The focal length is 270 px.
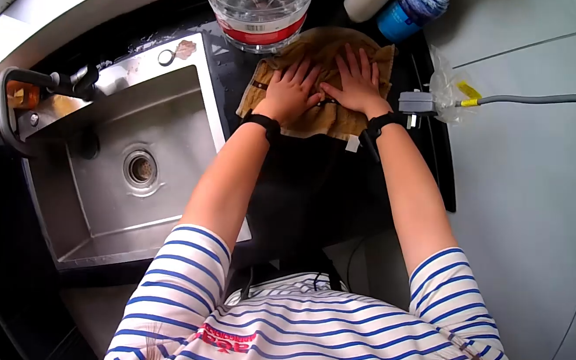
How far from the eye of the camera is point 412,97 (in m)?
0.336

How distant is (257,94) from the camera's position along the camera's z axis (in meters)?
0.510

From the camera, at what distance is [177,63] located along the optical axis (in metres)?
0.485

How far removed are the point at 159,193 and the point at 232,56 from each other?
444 mm

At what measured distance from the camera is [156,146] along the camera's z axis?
702 mm

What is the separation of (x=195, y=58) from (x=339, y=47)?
0.296 meters

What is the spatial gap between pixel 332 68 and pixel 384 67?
0.123m

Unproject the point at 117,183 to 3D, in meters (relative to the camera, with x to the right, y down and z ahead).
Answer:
(-0.503, 0.015, 0.685)

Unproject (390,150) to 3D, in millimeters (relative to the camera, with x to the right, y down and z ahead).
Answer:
(156, -43, 388)

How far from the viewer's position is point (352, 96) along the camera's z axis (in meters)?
0.491

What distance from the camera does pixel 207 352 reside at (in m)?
0.173

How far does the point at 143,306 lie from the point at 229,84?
0.437 m

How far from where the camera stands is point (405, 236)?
1.062 ft

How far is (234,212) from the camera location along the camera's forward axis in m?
0.320

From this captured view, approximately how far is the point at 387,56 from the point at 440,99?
26.6 centimetres

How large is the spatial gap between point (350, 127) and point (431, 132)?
202 mm

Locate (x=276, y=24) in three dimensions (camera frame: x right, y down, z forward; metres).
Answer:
(-0.016, -0.230, 0.354)

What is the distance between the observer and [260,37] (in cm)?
38.6
